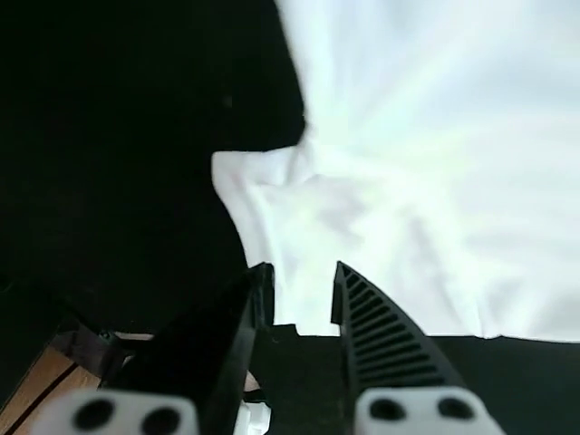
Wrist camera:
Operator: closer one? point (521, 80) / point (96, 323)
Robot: Point (521, 80).
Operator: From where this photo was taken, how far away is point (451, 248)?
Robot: Roughly 0.188 m.
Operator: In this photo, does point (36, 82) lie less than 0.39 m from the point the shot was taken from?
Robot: Yes.
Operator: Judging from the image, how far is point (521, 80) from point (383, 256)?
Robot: Roughly 0.091 m.
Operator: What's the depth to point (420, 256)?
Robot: Roughly 0.192 m.
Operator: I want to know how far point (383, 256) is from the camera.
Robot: Roughly 0.195 m.
